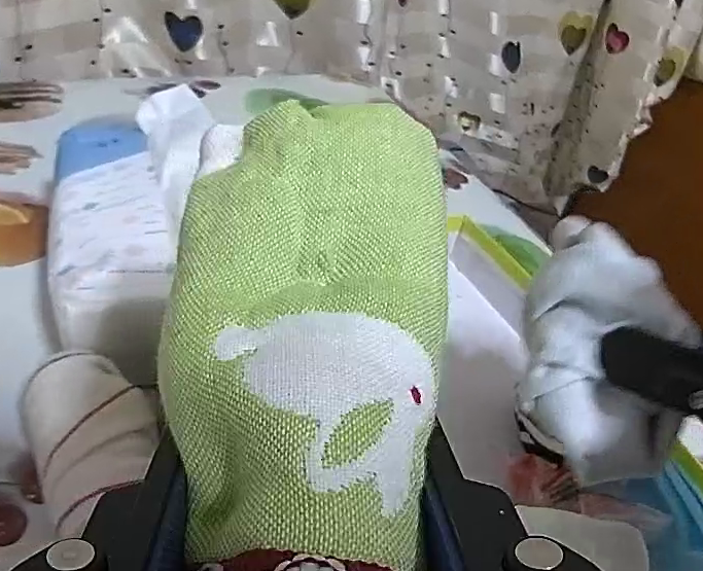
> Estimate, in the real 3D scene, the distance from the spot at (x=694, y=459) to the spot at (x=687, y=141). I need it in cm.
About 85.1 centimeters
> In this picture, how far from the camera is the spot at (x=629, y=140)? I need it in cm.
About 104.2 centimeters
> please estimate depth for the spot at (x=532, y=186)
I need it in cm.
About 105.5 centimeters
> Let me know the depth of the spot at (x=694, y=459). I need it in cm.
About 27.2 centimeters
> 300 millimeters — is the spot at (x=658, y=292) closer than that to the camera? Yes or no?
Yes
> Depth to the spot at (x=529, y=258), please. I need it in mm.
About 442 millimeters
